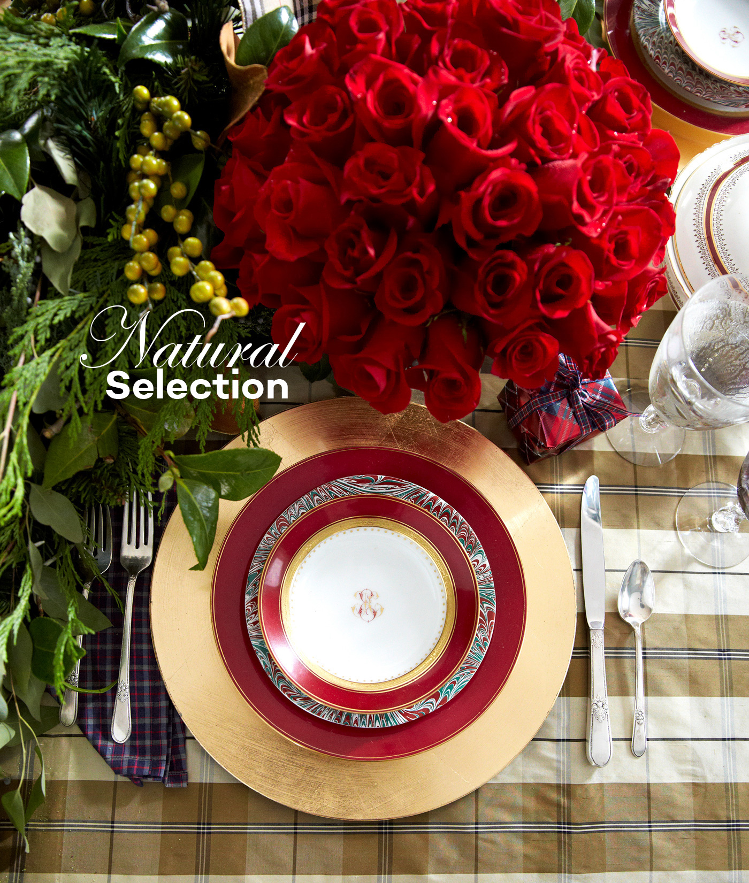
Operator: From the camera, how far is the silver knife at (596,621)? (Unit: millimeters) No need to be exact.
Robot: 641 mm
Operator: How far off is the gold charger plate at (345,775) from whoever took this picture? (Unit: millimeters) No need to be exact.
Robot: 583 mm
Operator: Of the spot at pixel (649,445) and the red rimmed dinner plate at (267,689), which has the smaller depth?
Robot: the red rimmed dinner plate at (267,689)
Operator: What's the camera's distance to the silver fork at (134,567)? (Unit: millimeters) No need to be exact.
Robot: 622 mm
Operator: is the plaid napkin at (144,683) closer than 880 mm to the camera
Robot: yes
Operator: Has the silver spoon at (636,617) got more than 500 mm of space between it and the camera?
Robot: yes
